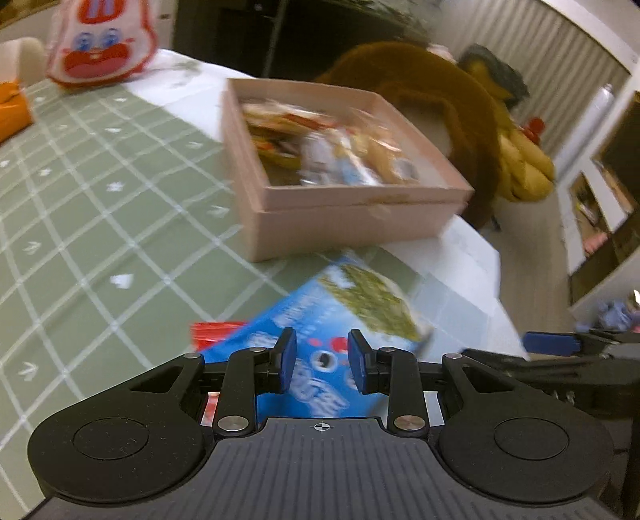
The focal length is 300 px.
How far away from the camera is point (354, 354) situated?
0.123 metres

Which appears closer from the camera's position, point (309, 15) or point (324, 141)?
point (324, 141)

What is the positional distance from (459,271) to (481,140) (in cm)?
41.4

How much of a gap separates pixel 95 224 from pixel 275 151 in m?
0.172

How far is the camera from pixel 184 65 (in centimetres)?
41.1

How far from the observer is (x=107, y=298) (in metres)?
0.164

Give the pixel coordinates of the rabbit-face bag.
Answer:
[100,43]

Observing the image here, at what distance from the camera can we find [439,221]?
27.1 cm

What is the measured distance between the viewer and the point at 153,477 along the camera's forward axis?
0.039m

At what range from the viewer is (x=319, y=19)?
5.139ft

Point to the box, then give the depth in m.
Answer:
(343, 199), 0.199 m

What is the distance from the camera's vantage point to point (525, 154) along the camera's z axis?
1.536m

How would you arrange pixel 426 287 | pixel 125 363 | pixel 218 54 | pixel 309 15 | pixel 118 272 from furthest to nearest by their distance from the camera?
1. pixel 218 54
2. pixel 309 15
3. pixel 426 287
4. pixel 118 272
5. pixel 125 363

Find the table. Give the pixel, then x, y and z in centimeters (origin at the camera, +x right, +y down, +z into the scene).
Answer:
(80,208), at (-21.1, -4.9, 19.7)

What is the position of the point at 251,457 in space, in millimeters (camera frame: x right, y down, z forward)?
(-14, 39, 49)

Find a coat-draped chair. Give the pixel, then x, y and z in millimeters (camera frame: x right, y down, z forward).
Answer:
(459, 116), at (292, -310, 527)

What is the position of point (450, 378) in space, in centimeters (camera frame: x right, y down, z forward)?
(4.0, 3.5, 8.1)

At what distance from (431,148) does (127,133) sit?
1.125 feet

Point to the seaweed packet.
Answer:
[340, 315]

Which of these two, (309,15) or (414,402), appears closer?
(414,402)

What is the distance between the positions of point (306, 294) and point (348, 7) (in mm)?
2102

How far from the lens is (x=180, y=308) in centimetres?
17.9
